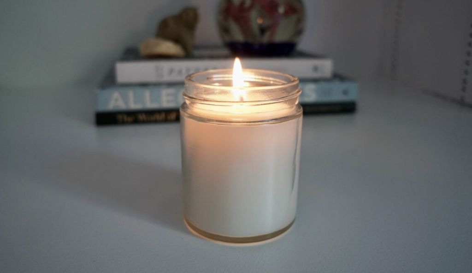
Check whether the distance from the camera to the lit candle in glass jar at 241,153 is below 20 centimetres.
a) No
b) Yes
a)

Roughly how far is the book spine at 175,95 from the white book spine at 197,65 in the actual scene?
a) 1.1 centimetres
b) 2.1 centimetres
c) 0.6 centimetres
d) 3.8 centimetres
d)

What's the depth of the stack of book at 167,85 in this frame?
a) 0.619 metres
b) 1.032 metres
a)

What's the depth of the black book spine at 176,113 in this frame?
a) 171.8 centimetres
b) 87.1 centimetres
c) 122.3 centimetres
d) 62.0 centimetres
d)

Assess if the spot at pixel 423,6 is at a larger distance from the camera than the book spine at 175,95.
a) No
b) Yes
b)

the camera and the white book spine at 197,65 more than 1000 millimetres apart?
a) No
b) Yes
a)

